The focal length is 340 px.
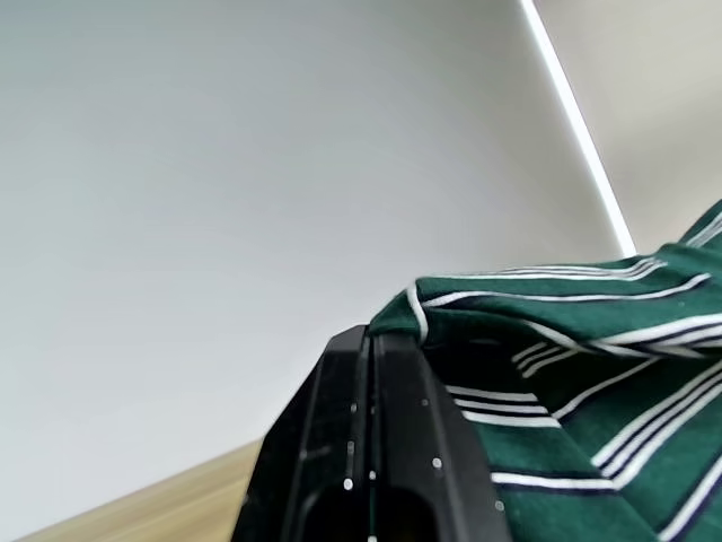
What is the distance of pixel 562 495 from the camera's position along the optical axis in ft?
0.244

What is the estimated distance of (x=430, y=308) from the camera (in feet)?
0.289

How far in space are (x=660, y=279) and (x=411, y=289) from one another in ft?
0.285

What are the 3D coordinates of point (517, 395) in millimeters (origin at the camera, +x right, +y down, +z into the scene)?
(39, 26, 89)

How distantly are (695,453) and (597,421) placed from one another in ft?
0.074

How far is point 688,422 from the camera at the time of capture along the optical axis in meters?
0.089

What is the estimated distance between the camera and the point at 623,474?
0.281 ft

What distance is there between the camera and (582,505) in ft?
0.239

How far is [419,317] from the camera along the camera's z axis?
84 mm

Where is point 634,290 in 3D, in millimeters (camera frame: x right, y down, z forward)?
(82, -1, 104)

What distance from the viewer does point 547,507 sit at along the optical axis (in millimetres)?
74

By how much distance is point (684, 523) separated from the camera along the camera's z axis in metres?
0.078

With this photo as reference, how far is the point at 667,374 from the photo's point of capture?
9.6cm

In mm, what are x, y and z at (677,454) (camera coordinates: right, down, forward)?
(79, 40, 85)

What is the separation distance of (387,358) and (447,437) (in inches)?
0.79
